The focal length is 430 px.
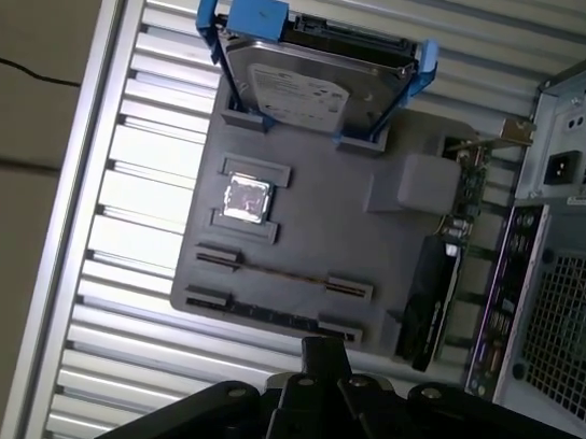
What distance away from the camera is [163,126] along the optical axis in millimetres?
357

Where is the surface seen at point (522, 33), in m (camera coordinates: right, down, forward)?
(0.194, -0.157, 0.356)

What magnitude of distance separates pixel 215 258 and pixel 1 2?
4.169ft

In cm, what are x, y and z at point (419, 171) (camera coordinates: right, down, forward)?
(6.4, -2.4, 21.6)

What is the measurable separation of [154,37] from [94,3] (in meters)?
0.99

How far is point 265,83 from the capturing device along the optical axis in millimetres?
258

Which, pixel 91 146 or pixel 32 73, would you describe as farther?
pixel 32 73

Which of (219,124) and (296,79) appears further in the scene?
(219,124)

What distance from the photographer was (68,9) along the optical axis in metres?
1.14

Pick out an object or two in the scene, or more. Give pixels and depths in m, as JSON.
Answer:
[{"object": "ram", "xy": [281, 274], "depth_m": 0.349}, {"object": "grey holder tray", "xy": [314, 225], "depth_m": 0.351}, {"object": "expansion card", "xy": [428, 301], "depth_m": 0.286}, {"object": "processor chip", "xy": [247, 198], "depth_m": 0.339}]

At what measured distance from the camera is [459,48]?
0.36 metres

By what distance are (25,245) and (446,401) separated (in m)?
1.30

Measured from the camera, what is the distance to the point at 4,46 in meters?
1.15

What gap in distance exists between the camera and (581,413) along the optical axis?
228mm

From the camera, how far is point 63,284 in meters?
0.36

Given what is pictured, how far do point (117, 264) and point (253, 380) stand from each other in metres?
0.15

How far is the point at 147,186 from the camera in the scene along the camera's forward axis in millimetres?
358
